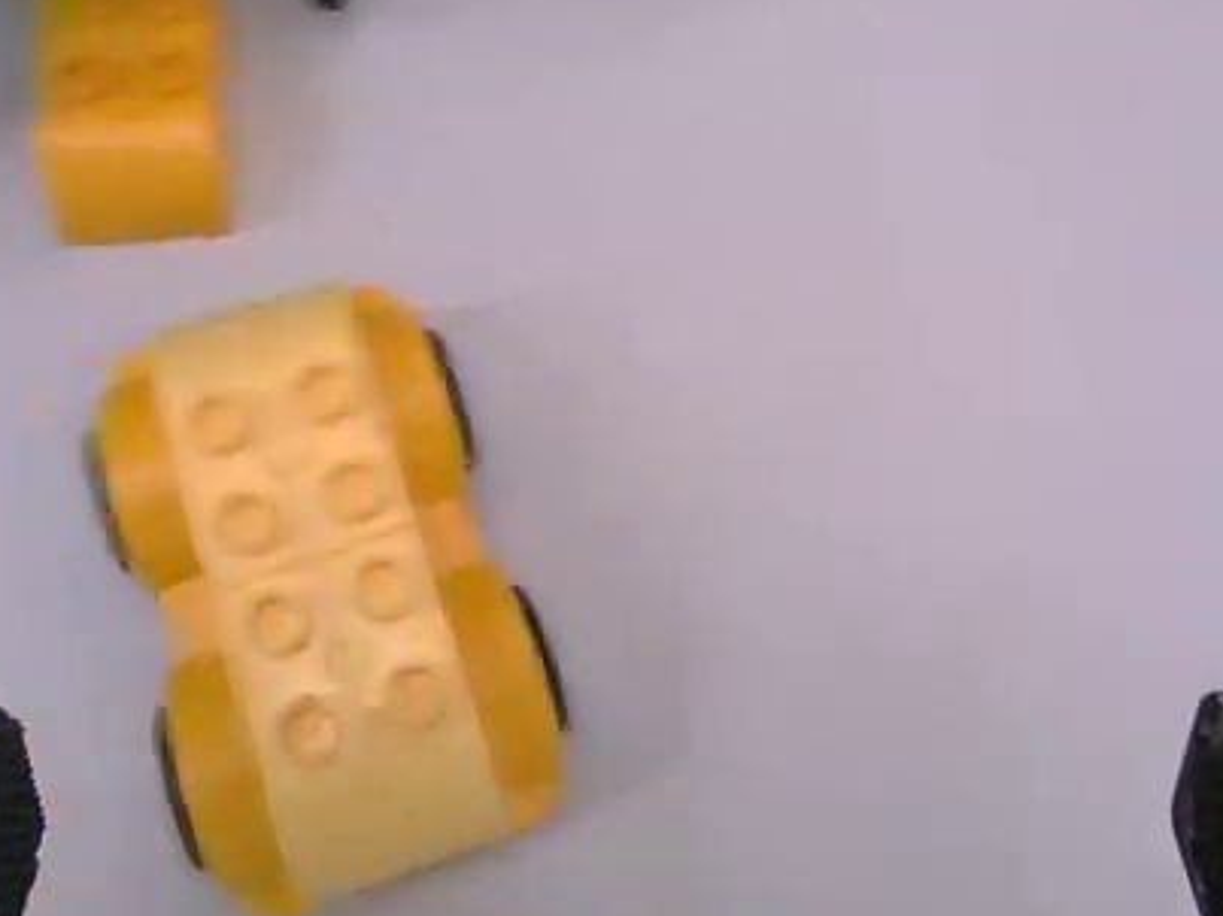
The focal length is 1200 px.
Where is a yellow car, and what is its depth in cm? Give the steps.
Position in the image: (359, 726)
Edge pixels: (222, 318), (408, 873)
Size in the image = √((408 - 222)² + (873 - 318)²) = 585 px
Actual size ≈ 8.9 cm
Distance from the camera = focal length · actual size / size in the image = 1200 · 8.9 / 585 = 18.3 cm
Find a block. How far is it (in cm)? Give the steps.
Position in the image: (128, 134)
Edge pixels: (38, 101), (220, 91)
Size in the image = √((220 - 38)² + (101 - 91)²) = 182 px
Actual size ≈ 3.2 cm
Distance from the camera = focal length · actual size / size in the image = 1200 · 3.2 / 182 = 21.1 cm
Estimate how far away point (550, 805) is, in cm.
18.6
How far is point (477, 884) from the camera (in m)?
0.198
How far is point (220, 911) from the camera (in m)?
0.192
